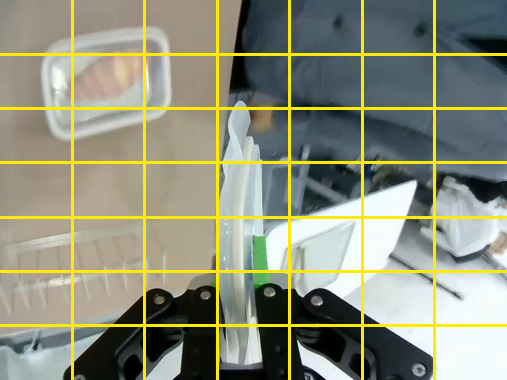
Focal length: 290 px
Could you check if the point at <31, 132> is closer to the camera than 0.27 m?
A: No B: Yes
A: No

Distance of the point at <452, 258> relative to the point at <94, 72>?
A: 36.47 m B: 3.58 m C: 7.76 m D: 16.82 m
B: 3.58 m

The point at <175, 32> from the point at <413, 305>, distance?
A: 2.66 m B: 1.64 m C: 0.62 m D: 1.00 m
A: 2.66 m

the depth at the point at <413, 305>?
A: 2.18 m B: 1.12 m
A: 2.18 m

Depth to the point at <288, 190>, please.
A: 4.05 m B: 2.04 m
B: 2.04 m

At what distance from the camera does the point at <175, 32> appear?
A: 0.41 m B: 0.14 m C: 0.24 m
A: 0.41 m

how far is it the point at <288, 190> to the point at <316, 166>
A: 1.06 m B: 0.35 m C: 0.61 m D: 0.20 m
B: 0.35 m

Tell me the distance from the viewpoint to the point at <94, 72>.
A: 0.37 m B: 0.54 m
A: 0.37 m

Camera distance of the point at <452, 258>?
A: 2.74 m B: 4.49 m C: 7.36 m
A: 2.74 m

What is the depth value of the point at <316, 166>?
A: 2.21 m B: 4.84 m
A: 2.21 m

